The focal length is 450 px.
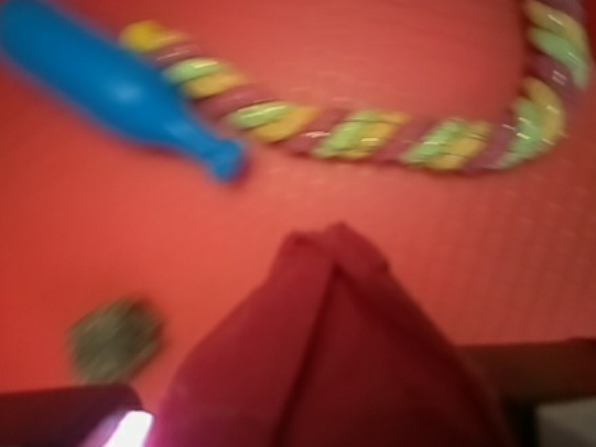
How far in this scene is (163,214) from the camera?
0.181 metres

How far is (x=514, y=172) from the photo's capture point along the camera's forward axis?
0.168 meters

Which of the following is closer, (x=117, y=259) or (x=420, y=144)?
(x=420, y=144)

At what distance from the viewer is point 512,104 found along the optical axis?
0.541 ft

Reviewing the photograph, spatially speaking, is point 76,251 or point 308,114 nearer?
point 308,114

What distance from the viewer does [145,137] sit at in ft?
0.522

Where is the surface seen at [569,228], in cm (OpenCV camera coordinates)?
(10.2, 0.2, 16.7)

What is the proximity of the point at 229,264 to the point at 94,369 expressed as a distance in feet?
0.212

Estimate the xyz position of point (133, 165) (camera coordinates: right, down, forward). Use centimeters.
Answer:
(-6.8, -2.4, 18.1)

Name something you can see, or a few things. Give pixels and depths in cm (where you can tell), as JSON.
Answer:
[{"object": "smeared blob", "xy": [115, 337], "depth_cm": 16.2}, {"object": "red paper", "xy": [332, 426]}]

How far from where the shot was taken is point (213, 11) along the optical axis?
17.7 centimetres

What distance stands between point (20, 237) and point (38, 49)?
0.269 ft

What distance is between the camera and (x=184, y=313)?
0.599 feet

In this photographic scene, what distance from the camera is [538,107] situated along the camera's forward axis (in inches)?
6.05

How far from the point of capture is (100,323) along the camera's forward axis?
0.162 meters

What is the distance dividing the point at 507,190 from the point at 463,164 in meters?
0.024

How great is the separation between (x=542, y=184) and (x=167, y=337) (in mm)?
160
